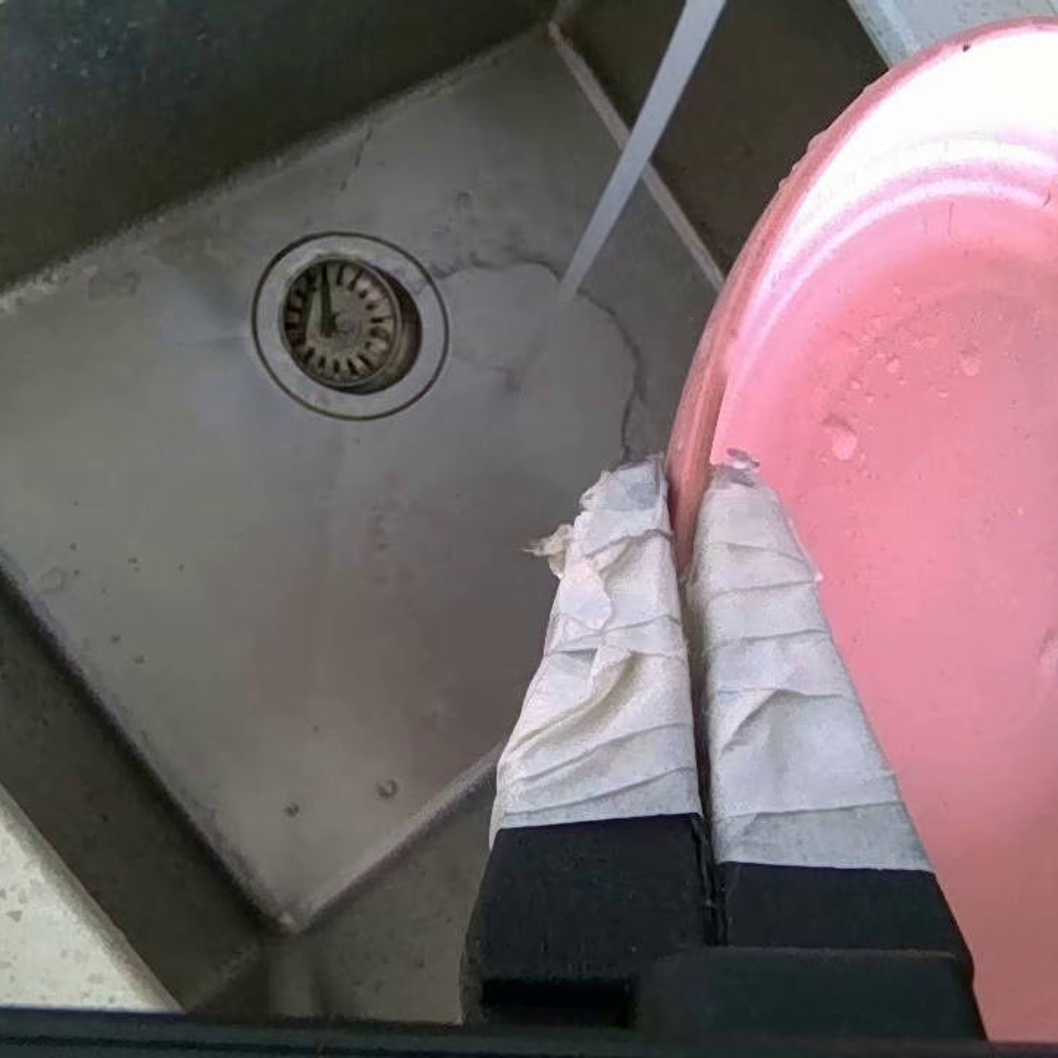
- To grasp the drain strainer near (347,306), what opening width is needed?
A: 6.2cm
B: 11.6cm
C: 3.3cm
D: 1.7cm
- B
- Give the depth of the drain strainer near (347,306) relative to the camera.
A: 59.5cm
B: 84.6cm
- A
